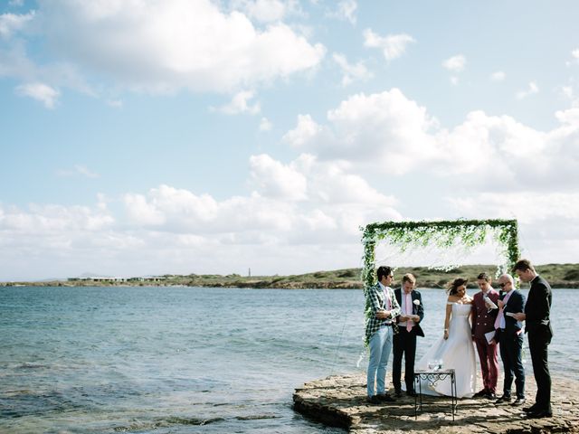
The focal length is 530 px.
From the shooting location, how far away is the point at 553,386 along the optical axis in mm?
12445

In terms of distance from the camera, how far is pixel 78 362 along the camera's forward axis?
22281mm

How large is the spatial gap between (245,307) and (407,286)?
5644 cm

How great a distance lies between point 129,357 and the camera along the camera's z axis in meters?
23.6

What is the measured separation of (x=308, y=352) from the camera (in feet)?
80.5

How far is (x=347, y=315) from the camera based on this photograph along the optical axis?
53969 mm

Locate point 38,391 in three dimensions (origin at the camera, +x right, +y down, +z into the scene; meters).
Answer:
(-7.60, 5.27, 15.96)

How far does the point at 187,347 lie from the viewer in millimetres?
27125

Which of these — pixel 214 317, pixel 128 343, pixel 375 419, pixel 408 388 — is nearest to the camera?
pixel 375 419

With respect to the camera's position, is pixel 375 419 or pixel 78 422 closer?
pixel 375 419

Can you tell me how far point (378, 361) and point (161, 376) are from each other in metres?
10.5

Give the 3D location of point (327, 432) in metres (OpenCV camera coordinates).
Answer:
(0.73, 4.07, 9.94)

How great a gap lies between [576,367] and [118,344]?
22.3m

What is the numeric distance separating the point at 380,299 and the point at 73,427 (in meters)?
7.36

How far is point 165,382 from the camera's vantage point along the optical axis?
17125 mm

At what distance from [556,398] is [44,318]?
48.1m

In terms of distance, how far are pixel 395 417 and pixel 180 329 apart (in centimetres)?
3033

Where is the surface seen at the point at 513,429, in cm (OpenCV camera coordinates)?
(367, 348, 863)

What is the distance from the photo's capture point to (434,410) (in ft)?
32.2

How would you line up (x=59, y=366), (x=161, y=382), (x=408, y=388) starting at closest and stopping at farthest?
(x=408, y=388)
(x=161, y=382)
(x=59, y=366)

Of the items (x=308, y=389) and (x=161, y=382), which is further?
(x=161, y=382)

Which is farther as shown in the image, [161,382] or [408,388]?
[161,382]

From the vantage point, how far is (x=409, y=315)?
10.7m
